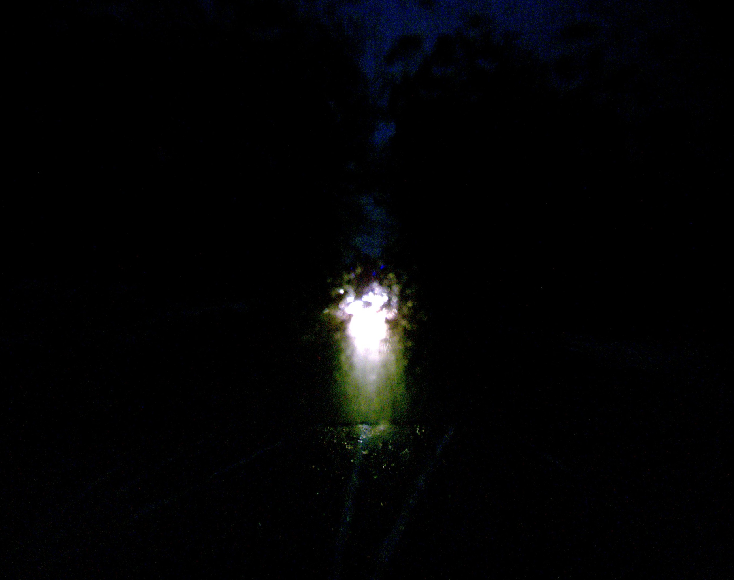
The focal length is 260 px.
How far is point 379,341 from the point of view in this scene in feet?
28.9

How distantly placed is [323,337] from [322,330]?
1.10 m

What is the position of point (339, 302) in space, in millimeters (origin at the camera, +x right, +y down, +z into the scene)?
(-3063, 968, 27301)

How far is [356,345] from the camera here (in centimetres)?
805

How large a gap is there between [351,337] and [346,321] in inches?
212

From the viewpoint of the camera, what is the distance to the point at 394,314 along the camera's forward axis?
61.0 ft

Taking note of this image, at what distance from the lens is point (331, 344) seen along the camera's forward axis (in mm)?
8415

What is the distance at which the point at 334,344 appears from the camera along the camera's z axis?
8.41m

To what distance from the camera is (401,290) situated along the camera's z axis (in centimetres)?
7156

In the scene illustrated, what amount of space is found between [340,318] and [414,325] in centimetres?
519

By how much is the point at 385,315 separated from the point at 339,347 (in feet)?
32.4

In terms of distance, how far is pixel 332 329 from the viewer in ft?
38.8

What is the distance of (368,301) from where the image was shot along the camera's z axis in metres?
19.2

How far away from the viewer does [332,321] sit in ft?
45.5

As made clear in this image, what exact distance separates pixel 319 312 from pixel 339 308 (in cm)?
1209

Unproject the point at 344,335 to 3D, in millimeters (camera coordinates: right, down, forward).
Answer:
(-952, 1674, 10171)

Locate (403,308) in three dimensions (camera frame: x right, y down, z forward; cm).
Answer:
(318, 141, 2363)
